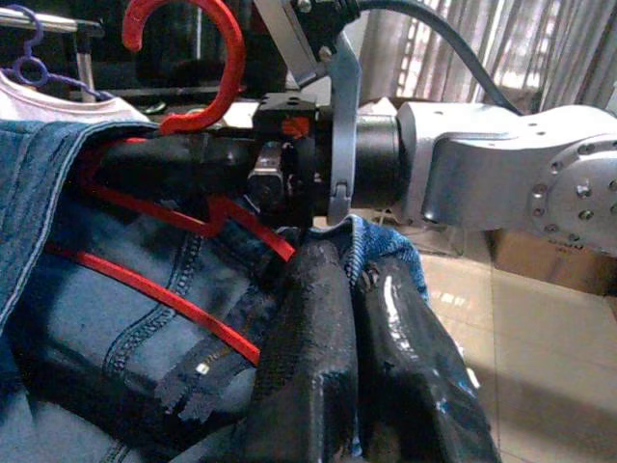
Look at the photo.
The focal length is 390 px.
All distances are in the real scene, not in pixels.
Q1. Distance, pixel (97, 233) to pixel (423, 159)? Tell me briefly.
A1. I'd say 16.1 centimeters.

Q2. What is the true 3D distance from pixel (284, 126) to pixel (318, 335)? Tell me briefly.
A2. Best guess: 12.8 centimeters.

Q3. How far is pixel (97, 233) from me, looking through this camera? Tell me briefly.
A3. Roughly 19.4 centimeters from the viewpoint.

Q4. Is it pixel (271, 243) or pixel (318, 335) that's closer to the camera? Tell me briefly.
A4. Closer: pixel (318, 335)

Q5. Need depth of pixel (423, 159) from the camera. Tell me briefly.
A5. I'd estimate 17.5 centimeters.

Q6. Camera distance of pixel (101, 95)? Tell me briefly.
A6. Roughly 64.2 centimeters.

